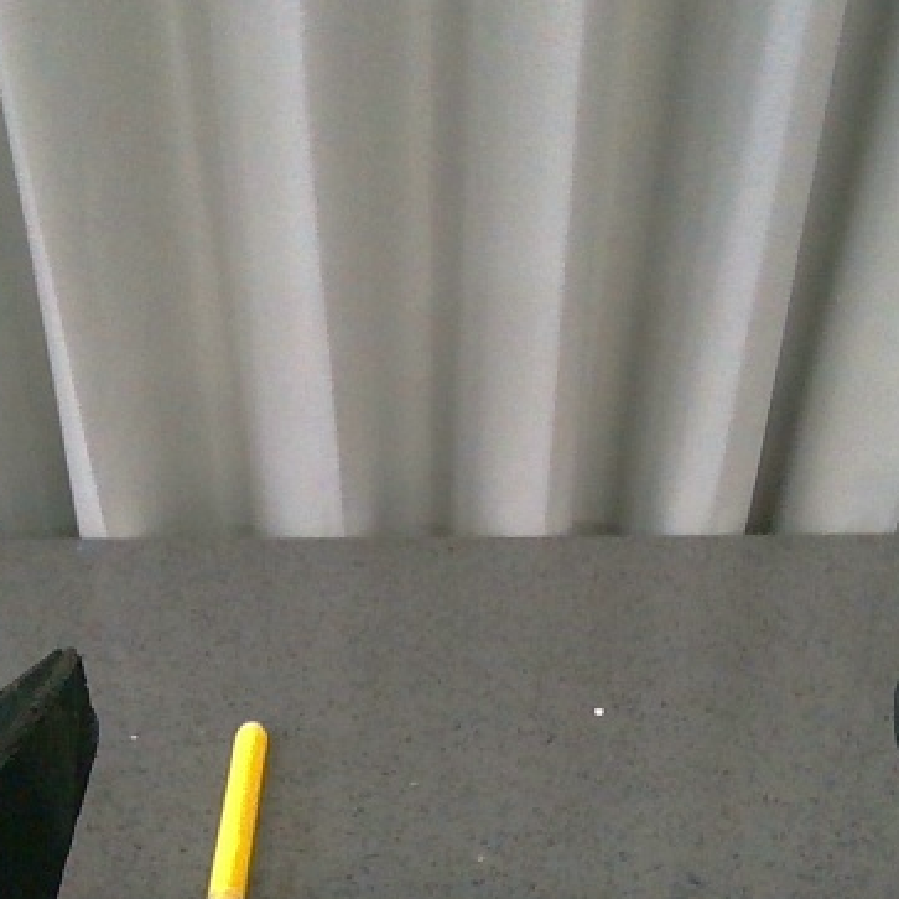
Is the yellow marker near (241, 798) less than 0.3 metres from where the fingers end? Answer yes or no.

no

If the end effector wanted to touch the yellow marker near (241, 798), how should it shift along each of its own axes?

0.083 metres to the left, 0.296 metres down and 0.243 metres forward

